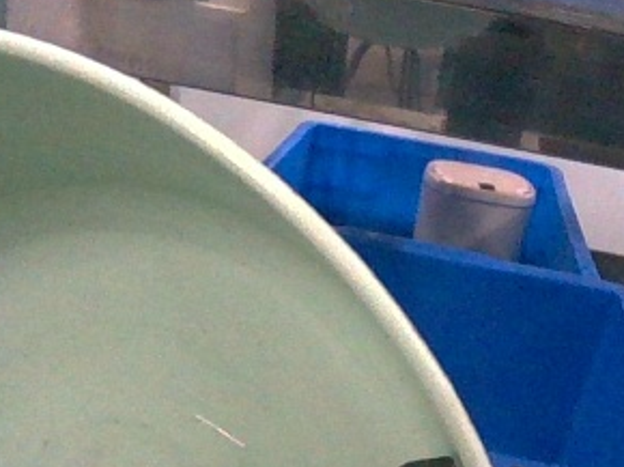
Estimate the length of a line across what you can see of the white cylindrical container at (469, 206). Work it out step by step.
True size ~ 12.9 cm
Opposite edges: (421, 195), (528, 220)
Size in pixels = sqrt((528 - 421)**2 + (220 - 195)**2) = 110 px
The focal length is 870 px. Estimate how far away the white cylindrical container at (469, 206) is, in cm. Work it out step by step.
Depth = focal length * true size / size in pixels = 870 * 12.9 / 110 = 102.0 cm
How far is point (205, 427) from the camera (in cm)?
11.1
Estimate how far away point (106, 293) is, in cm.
10.9
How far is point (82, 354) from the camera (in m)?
0.112
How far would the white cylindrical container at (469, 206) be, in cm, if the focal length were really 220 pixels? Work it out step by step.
Depth = focal length * true size / size in pixels = 220 * 12.9 / 110 = 25.8 cm
